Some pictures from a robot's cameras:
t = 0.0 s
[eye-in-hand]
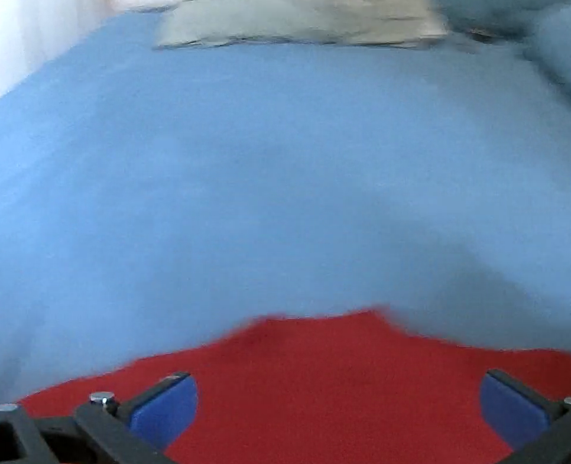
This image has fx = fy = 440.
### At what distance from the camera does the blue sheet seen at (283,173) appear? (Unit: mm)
477 millimeters

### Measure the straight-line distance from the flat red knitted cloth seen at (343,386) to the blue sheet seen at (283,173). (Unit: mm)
267 millimeters

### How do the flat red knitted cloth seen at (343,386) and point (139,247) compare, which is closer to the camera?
the flat red knitted cloth seen at (343,386)

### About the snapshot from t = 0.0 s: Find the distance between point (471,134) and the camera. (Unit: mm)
556 millimeters

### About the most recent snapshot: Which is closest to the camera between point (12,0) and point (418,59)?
point (418,59)

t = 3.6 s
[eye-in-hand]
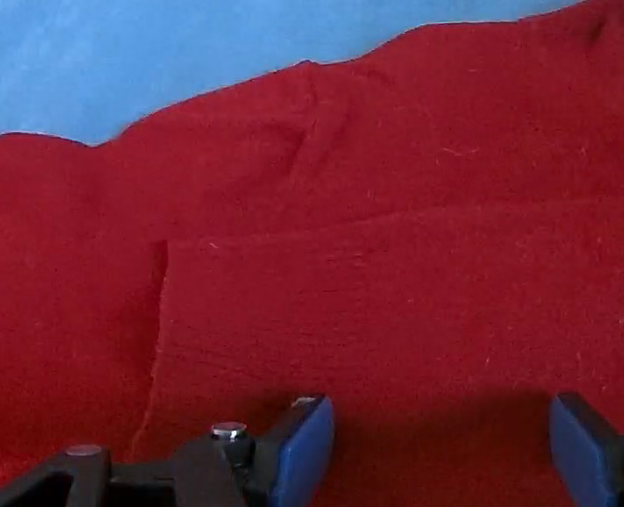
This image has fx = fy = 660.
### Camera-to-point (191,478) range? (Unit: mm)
93 millimeters

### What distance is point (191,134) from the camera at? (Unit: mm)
215 millimeters

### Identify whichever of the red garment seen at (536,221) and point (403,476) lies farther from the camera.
the red garment seen at (536,221)

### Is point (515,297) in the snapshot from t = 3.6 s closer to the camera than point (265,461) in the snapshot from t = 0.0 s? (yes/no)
yes

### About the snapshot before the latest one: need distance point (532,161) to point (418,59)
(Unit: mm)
428 millimeters

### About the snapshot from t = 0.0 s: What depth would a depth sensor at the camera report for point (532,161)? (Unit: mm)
502 millimeters

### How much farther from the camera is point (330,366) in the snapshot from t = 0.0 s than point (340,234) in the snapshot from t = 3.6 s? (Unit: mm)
101 millimeters

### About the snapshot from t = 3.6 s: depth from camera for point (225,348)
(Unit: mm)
162 millimeters

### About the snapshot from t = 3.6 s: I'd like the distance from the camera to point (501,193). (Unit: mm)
182 millimeters

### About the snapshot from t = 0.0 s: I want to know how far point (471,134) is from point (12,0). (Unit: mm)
1269 millimeters

